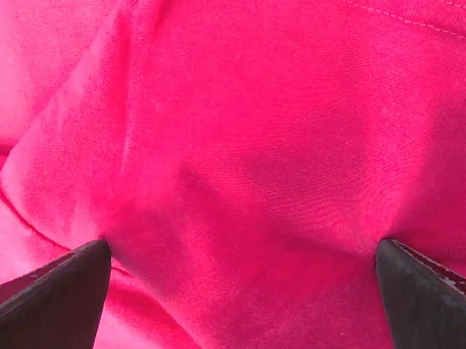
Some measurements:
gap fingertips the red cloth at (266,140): 38 mm
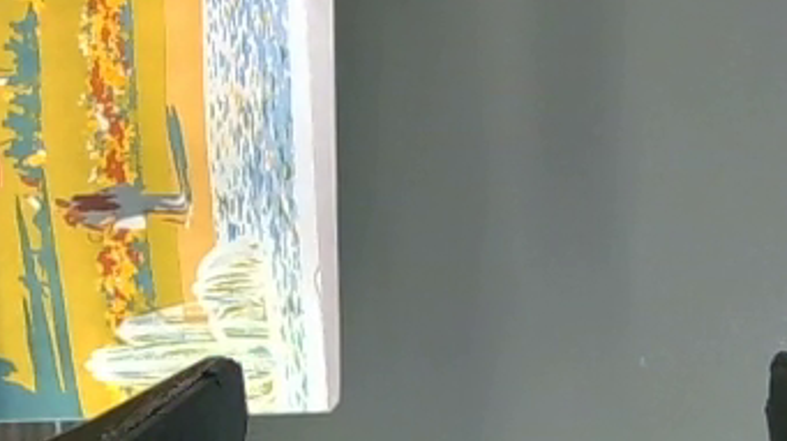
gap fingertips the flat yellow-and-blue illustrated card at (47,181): 145 mm
